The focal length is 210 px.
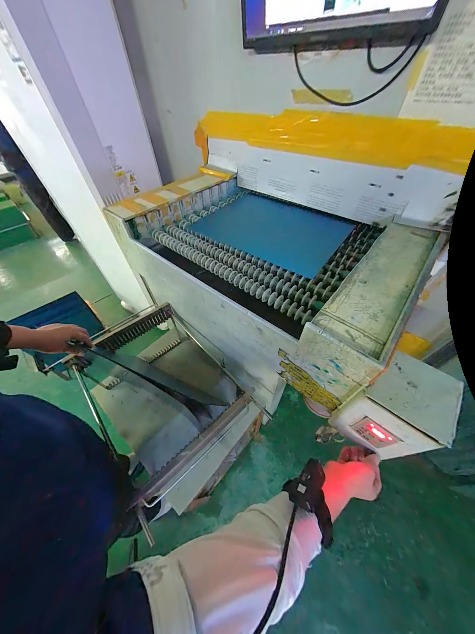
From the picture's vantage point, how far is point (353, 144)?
2.109 feet

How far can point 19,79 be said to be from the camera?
73.8 cm

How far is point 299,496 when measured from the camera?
0.307 meters

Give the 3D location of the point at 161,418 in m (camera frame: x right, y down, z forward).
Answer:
(-0.308, 0.410, 0.833)

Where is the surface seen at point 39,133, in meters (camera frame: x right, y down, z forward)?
(-0.868, -0.804, 0.908)

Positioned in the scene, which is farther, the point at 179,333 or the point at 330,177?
the point at 179,333

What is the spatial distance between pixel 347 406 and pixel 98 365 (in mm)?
969

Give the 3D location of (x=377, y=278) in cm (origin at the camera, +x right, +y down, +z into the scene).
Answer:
(33.3, -9.1, 48.9)

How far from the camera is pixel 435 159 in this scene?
556 millimetres

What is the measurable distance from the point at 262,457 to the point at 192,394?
663 mm

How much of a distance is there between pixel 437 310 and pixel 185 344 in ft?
3.626

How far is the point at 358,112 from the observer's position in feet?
1.974

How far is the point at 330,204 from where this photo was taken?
2.590ft

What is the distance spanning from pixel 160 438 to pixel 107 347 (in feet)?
1.354

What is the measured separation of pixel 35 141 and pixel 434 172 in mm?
1575

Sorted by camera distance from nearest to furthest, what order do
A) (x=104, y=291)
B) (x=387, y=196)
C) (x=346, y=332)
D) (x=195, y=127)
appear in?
1. (x=346, y=332)
2. (x=387, y=196)
3. (x=195, y=127)
4. (x=104, y=291)

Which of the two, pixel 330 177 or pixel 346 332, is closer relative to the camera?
pixel 346 332

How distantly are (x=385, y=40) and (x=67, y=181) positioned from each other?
1380 millimetres

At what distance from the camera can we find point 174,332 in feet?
3.553

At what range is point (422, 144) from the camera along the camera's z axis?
0.555 m

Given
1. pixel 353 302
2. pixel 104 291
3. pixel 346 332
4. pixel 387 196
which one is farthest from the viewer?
pixel 104 291

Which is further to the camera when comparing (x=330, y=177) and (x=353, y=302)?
(x=330, y=177)

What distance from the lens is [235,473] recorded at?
1.146 metres
